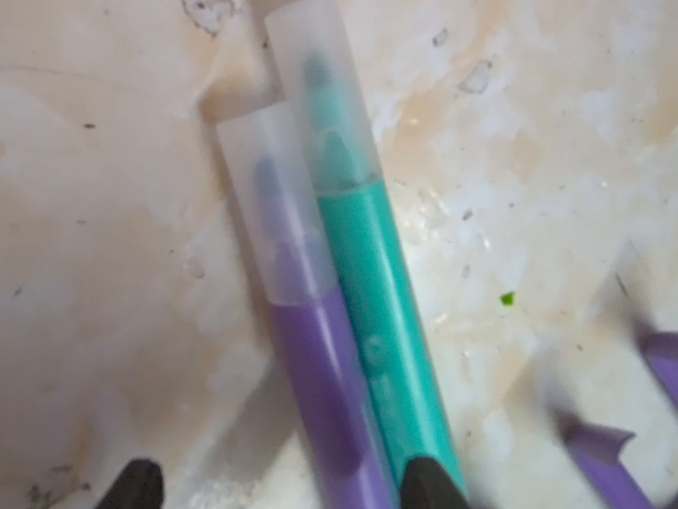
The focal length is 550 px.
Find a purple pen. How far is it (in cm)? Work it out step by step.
Pixel: (321, 374)
Opposite edges: (295, 403), (367, 383)
Size in pixels = √((367 − 295)² + (403 − 383)²) = 75 px
Physical size ≈ 1.5 cm
Distance from the camera = focal length × physical size / size in pixels = 550 × 1.5 / 75 = 11.0 cm
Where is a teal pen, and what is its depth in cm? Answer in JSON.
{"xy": [385, 307], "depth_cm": 11.1}
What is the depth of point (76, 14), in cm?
10.5
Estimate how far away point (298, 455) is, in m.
0.12
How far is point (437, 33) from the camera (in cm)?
12.6
